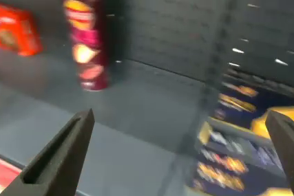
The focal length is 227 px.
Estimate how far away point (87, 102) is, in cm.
45.2
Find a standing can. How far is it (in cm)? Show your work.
Position in the image: (87, 45)
Edges: (72, 46), (105, 42)
Span in the image = √((105 − 72)² + (46 − 42)²) = 33 px
Physical span ≈ 6.1 cm
Distance from the camera = focal length × physical span ÷ span in the image = 227 × 6.1 ÷ 33 = 42.0 cm
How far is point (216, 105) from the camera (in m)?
0.46
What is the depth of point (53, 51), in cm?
54.8
